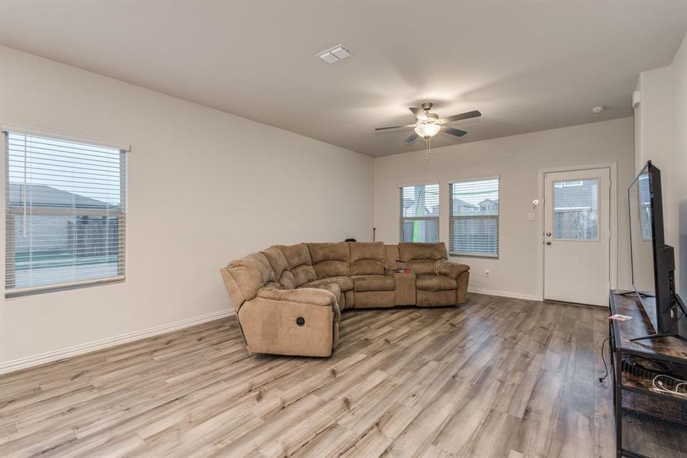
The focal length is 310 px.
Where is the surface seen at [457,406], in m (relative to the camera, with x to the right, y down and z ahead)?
(0.79, 1.24, 2.18)

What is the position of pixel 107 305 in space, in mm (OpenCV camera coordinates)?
(-2457, 796, 3232)

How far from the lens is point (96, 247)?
321cm

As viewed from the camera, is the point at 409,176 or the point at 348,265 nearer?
the point at 348,265

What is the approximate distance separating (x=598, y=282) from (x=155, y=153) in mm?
6297

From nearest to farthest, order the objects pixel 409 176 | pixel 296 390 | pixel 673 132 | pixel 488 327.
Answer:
pixel 296 390, pixel 673 132, pixel 488 327, pixel 409 176

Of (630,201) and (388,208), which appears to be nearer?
(630,201)

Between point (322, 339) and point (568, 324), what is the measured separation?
3187 millimetres

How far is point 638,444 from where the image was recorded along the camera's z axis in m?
1.80

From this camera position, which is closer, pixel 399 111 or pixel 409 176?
pixel 399 111

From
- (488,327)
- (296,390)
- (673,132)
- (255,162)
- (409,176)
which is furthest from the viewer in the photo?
(409,176)

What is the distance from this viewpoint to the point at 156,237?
11.8ft

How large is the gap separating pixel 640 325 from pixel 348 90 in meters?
3.28

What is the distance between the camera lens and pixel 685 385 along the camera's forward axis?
175 cm

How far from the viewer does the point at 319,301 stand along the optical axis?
2.96 meters

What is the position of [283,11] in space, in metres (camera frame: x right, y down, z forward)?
(-0.43, -1.57, 2.24)

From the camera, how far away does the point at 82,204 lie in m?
3.12

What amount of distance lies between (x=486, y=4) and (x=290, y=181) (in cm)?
365

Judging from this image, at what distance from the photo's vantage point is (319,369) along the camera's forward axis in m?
2.76

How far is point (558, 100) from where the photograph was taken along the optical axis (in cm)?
378

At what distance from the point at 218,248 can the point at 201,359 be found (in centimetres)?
163

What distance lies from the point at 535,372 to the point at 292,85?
3.65m

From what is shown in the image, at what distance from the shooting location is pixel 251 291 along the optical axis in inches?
118
